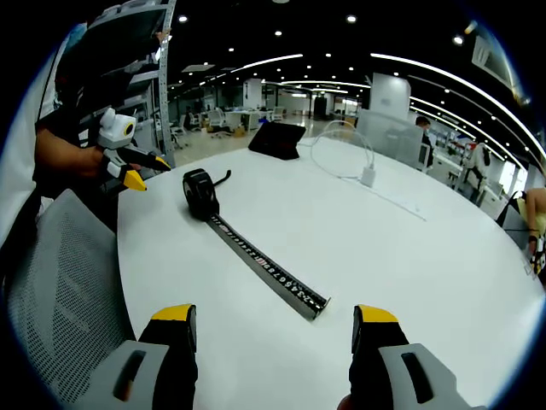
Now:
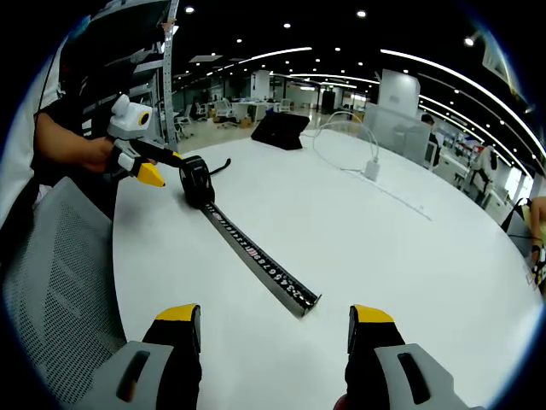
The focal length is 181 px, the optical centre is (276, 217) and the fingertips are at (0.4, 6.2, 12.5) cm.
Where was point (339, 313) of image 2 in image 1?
[346, 315]
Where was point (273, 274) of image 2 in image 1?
[283, 282]
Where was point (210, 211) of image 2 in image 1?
[216, 223]
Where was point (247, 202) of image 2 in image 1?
[251, 213]
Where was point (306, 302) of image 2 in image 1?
[316, 306]
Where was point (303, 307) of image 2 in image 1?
[314, 310]
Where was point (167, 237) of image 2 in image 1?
[173, 248]
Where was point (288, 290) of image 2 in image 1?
[299, 296]
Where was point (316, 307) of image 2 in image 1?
[325, 310]
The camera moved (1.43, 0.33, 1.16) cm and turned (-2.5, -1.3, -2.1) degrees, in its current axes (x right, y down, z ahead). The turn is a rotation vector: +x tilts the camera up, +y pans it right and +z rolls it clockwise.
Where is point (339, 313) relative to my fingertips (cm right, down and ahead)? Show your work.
Same point in image 1: (346, 315)
Lens distortion: too large to triangulate
Depth by eye ≈ 17.5 cm
Right of the camera ≈ 7.1 cm
Down from the camera ≈ 10.9 cm
Offset = (right, down, depth) - fingertips = (7.1, 10.9, 17.5) - (0.4, 6.2, 12.5) = (6.7, 4.7, 5.0) cm
If I closed now, would that point be between the fingertips? no
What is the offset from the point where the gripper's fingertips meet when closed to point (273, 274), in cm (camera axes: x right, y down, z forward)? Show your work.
Same point in image 1: (283, 282)
Lens distortion: small
Corrected for the turn = (283, 282) rotated by (2.5, 1.3, 2.1) degrees = (285, 274)
Disparity in x = 285 - 273 = 12 px
Pixels from centre = 285 - 276 = 9 px
Depth = (focal length × move right - pixels from centre × move ahead) / disparity = (181 × 1.43 - 9 × 1.16) / 12 = (258.83 - 10.44) / 12 = 248.39 / 12 = 20.7 cm
Right of the camera ≈ -0.3 cm
Down from the camera ≈ 6.8 cm
Offset = (right, down, depth) - fingertips = (-0.3, 6.8, 20.7) - (0.4, 6.2, 12.5) = (-0.7, 0.6, 8.2) cm
If I closed now, would that point be between the fingertips? no
